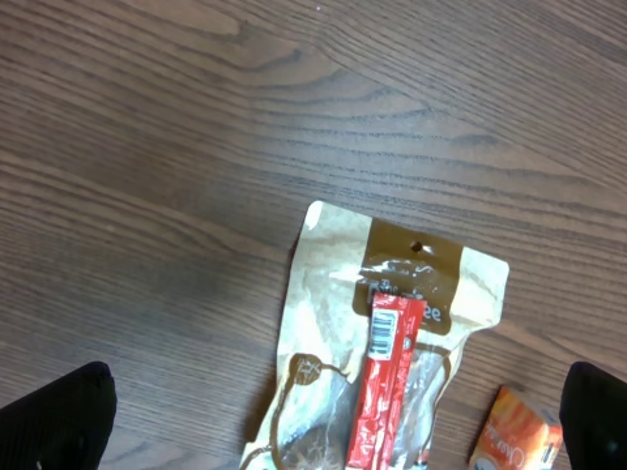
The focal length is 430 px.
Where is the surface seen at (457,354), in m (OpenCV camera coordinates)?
(0.105, 0.087, 0.303)

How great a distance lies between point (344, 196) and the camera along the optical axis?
283 mm

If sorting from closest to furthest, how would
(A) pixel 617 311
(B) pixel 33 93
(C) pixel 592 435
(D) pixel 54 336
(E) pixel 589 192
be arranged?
(C) pixel 592 435 → (B) pixel 33 93 → (D) pixel 54 336 → (E) pixel 589 192 → (A) pixel 617 311

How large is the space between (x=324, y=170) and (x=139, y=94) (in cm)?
12.1

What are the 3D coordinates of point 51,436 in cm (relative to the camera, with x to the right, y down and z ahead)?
(-4.8, 3.7, 7.9)

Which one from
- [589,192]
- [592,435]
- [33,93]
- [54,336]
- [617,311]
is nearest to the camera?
[592,435]

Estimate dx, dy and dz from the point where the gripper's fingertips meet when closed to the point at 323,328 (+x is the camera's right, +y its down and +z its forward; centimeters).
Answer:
(0.4, 2.7, 18.2)

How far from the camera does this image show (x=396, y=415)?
0.28m

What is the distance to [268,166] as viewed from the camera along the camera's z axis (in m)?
0.27

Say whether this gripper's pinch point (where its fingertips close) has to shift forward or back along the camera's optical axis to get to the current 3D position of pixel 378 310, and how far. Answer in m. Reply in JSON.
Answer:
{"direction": "forward", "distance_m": 0.165}

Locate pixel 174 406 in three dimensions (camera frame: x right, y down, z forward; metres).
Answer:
(-0.095, 0.118, 0.294)

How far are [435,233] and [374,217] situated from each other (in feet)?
0.15

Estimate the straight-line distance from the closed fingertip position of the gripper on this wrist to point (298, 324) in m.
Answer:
0.19

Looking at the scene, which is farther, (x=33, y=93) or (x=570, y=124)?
(x=570, y=124)

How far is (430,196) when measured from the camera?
0.29 m

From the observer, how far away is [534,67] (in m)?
0.28

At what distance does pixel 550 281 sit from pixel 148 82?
311 mm

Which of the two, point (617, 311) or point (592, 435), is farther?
point (617, 311)

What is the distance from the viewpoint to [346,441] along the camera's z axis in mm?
283

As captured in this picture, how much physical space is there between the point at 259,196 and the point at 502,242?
0.18 meters

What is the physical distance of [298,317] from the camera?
278mm

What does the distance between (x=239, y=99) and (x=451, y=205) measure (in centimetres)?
15.8

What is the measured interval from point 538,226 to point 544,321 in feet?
0.25

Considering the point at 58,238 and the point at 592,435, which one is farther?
the point at 58,238

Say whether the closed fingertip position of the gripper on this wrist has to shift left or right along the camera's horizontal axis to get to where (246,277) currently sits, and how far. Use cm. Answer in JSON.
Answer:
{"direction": "left", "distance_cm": 4.7}

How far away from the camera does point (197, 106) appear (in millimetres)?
263

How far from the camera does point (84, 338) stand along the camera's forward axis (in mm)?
279
